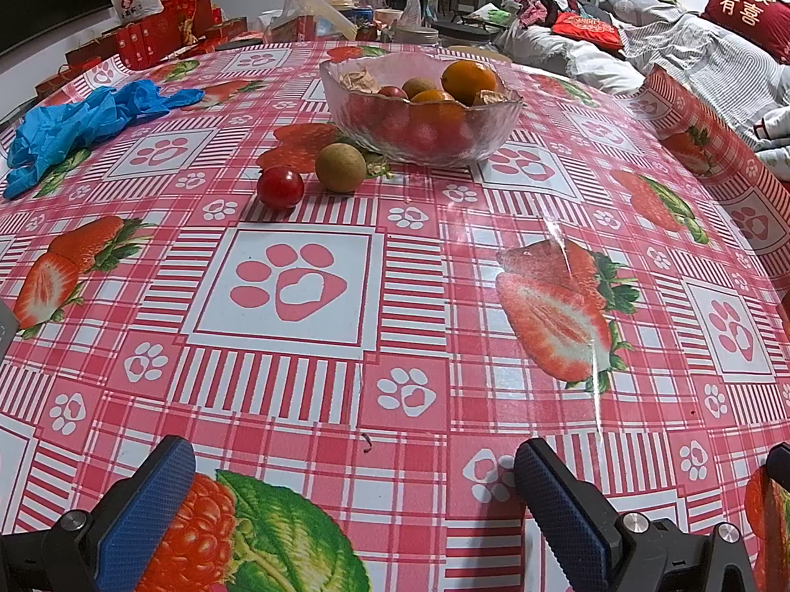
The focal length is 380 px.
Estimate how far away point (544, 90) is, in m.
0.341
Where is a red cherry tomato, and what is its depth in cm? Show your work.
Location: (281, 187)
Endpoints: (256, 187), (304, 187)
Size in the image = 304 - 256 = 48 px
Physical size ≈ 2.3 cm
Depth = focal length · physical size / size in the image = 380 · 2.3 / 48 = 18.2 cm
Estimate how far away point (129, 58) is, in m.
1.266
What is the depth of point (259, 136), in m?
0.237
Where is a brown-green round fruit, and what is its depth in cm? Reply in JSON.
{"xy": [340, 167], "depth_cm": 17.8}
